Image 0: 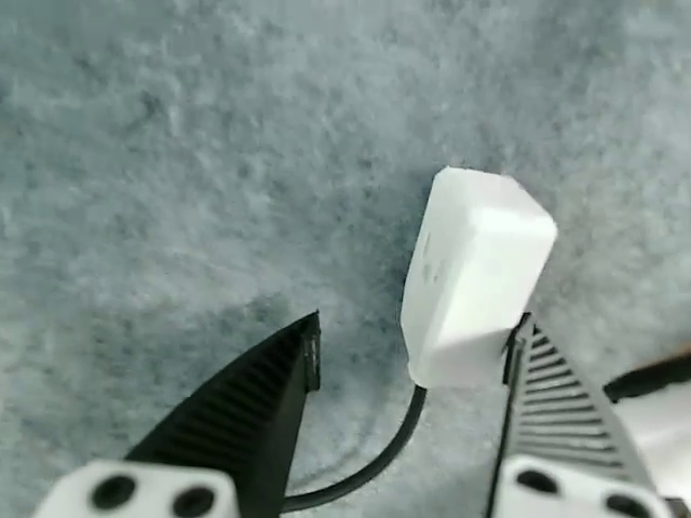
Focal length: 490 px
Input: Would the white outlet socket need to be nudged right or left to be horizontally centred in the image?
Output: left
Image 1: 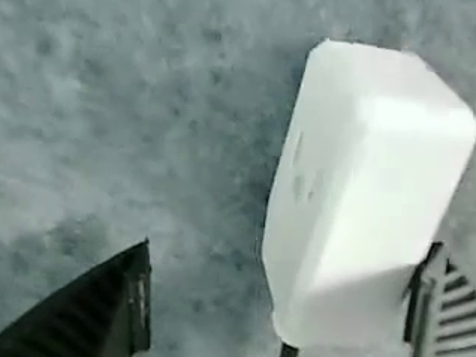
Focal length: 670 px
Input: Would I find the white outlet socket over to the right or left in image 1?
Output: right
